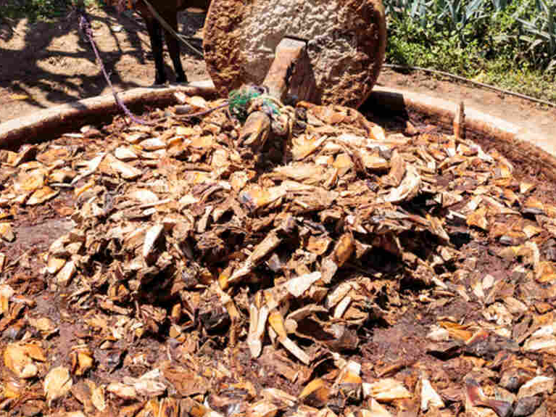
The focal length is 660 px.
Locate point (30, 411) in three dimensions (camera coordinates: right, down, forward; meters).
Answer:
(-0.87, 0.71, 2.34)

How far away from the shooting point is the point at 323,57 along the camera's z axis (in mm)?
3951

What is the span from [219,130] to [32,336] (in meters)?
1.45

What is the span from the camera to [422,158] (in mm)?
3636

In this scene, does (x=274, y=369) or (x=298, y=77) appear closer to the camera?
(x=274, y=369)

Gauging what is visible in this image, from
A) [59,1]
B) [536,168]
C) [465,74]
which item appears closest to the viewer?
[536,168]

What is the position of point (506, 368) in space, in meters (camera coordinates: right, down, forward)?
(0.87, 0.61, 2.55)

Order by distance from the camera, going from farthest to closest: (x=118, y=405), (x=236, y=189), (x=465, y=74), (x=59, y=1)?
(x=59, y=1) → (x=465, y=74) → (x=236, y=189) → (x=118, y=405)

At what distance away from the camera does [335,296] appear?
273 centimetres

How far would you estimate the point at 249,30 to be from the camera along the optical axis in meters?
3.97

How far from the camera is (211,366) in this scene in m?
2.56

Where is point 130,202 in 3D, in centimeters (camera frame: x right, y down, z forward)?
(-66, -3, 293)

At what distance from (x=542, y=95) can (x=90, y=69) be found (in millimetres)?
3840

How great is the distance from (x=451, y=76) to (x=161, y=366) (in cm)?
399

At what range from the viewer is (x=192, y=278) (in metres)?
2.68

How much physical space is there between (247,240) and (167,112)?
5.20ft

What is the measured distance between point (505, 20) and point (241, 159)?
3.60 meters

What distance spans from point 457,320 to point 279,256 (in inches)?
32.0

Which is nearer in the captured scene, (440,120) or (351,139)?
(351,139)

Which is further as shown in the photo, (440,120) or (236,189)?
(440,120)

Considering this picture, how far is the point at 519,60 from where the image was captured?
5.74 meters

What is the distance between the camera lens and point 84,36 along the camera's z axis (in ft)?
21.0

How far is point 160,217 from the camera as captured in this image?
2778mm
